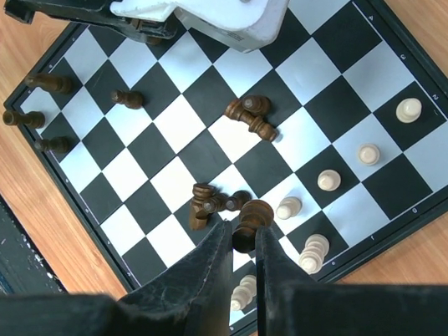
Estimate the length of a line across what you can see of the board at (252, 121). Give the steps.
Actual size ≈ 31.4 cm
Opposite edges: (89, 229), (401, 24)
Size in pixels = √((401 − 89)² + (229 − 24)²) = 373 px
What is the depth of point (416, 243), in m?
0.276
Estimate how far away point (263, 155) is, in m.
0.282
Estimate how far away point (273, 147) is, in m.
0.279
